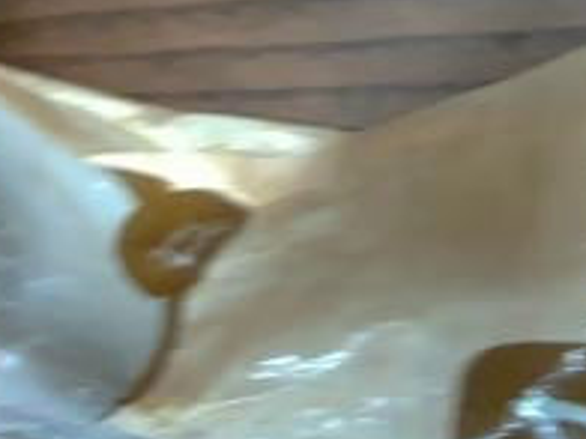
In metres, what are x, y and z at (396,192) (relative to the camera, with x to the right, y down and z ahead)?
(0.017, -0.005, 0.161)

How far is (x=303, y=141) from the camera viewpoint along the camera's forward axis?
0.563 ft

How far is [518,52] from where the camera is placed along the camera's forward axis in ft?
0.53

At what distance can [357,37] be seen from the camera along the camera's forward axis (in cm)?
17.0

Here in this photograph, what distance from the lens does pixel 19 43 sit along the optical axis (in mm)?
189

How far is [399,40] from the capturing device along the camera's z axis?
6.61 inches

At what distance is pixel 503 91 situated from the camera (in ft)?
0.53

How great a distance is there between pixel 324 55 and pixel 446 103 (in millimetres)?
24

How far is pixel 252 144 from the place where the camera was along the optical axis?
0.17m

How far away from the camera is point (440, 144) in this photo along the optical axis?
162 mm

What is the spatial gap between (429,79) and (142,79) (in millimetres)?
54

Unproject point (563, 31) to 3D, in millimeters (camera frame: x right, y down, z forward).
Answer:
(46, -32, 160)

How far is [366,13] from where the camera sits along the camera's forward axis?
0.17m

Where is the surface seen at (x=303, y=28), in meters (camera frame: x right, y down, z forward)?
(0.002, -0.034, 0.173)
